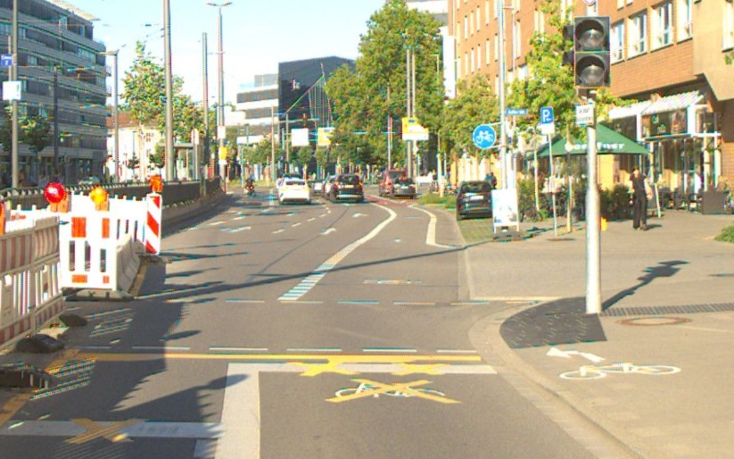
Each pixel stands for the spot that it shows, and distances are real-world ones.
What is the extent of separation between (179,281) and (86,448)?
13.5m

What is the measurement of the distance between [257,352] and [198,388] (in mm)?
2241

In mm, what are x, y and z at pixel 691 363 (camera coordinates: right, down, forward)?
(2506, 978, 11309)

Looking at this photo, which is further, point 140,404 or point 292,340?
point 292,340

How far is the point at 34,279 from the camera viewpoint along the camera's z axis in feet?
41.2

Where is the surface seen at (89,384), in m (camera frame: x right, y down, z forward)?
(-2.06, 1.10, 10.68)

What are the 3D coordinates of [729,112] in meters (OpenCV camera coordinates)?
(13.06, -4.00, 52.45)

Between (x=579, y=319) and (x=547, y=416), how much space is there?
5929mm

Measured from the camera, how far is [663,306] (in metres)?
16.0

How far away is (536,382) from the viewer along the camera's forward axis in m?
11.2

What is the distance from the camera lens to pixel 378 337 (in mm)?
14209

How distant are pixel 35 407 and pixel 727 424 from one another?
173 inches

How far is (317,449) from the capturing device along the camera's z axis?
8.20m

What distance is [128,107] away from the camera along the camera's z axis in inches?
2074

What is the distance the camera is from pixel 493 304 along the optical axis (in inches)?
711

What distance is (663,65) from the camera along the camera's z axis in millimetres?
58553

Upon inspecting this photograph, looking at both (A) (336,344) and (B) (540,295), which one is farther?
(B) (540,295)

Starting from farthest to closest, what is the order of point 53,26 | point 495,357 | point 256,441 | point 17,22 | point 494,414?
point 53,26 → point 17,22 → point 495,357 → point 494,414 → point 256,441

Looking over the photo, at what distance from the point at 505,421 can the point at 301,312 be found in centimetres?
736

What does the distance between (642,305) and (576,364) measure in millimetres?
4846

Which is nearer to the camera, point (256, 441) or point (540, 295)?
point (256, 441)

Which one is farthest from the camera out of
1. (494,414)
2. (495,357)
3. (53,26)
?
(53,26)

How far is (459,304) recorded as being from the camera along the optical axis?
18112 millimetres
